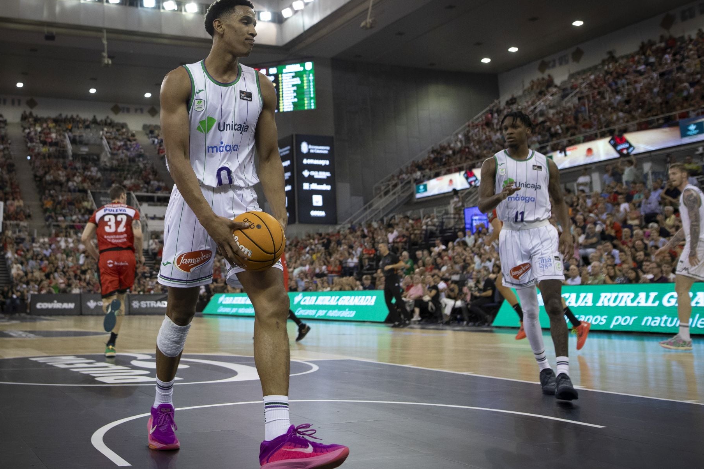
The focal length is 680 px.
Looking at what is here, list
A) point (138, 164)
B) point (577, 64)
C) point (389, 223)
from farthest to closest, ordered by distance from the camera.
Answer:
point (138, 164)
point (577, 64)
point (389, 223)

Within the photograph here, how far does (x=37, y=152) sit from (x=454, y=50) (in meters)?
23.5

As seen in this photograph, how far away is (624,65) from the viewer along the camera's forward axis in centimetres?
2444

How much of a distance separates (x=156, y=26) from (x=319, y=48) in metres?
6.88

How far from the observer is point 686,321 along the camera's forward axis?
7.96 m

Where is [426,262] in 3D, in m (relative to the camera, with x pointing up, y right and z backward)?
(-0.73, 1.93, -17.52)

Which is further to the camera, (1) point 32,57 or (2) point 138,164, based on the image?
(2) point 138,164

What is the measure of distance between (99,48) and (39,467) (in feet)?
97.9

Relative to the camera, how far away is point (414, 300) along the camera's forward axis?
15.5 m

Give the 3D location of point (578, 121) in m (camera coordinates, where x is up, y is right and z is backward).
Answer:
(3.92, 7.85, -23.53)

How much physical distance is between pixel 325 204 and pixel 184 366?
22.2 m

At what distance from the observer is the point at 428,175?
1128 inches

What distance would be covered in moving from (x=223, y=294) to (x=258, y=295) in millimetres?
21311

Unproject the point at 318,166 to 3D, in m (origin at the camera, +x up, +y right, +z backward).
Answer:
(2.90, -1.42, -28.80)

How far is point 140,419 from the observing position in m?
3.90

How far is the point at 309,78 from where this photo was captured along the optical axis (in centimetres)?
2687

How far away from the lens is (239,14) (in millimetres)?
3270

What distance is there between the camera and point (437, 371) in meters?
6.22

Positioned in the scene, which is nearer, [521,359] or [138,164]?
[521,359]

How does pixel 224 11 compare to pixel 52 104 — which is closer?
pixel 224 11

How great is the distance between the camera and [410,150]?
3340 cm

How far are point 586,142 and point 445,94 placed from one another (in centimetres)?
1351

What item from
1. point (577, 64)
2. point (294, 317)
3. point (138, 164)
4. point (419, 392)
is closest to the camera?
point (419, 392)
